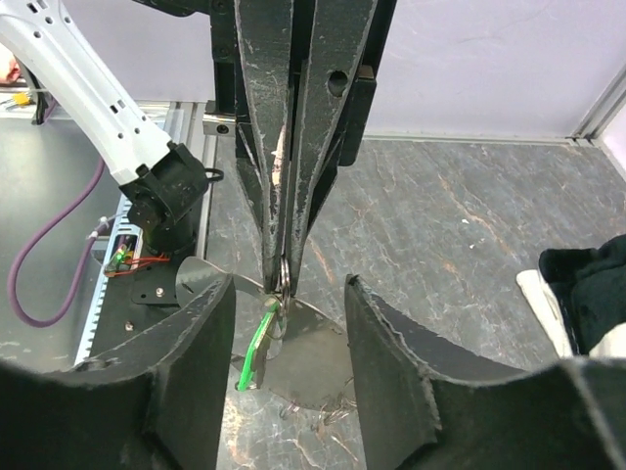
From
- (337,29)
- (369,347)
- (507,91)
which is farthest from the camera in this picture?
(507,91)

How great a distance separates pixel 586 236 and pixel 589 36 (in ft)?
1.098

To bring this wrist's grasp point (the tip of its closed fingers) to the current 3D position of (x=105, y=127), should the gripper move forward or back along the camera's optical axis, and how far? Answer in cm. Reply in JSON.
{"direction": "forward", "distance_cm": 25.7}

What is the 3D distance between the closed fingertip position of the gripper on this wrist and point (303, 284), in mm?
403

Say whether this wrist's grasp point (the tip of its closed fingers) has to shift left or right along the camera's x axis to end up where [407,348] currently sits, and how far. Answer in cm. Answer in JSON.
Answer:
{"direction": "right", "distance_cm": 2.7}

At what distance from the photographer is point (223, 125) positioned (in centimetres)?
21.4

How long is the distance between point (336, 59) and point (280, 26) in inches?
0.90

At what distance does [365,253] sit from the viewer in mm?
590

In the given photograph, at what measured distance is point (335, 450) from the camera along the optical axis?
1.415ft

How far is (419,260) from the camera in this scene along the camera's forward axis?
592 millimetres

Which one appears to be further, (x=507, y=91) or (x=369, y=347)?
(x=507, y=91)

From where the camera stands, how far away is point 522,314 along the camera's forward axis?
1.828 feet

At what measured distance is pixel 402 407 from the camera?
0.244 ft

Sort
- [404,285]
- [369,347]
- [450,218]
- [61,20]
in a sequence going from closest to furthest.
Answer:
[369,347] < [61,20] < [404,285] < [450,218]

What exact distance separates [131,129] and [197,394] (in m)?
0.393

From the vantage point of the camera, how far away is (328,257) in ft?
1.901

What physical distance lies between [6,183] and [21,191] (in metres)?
0.029

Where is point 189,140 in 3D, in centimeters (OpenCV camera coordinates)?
(-20.6, -15.7, 69.6)

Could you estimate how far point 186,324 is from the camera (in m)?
0.097

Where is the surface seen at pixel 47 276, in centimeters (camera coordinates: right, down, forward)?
(-33.2, 5.2, 51.1)

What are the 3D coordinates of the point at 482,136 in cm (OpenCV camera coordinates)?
(31.1, -18.1, 79.0)

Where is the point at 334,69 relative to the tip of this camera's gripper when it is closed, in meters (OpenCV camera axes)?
(0.016, -0.077, 0.004)

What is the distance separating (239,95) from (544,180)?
68.8 cm

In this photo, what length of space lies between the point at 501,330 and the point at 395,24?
48.4 centimetres

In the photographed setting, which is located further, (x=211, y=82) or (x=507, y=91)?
(x=507, y=91)

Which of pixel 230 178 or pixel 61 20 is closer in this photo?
pixel 61 20

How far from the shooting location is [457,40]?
2.298 feet
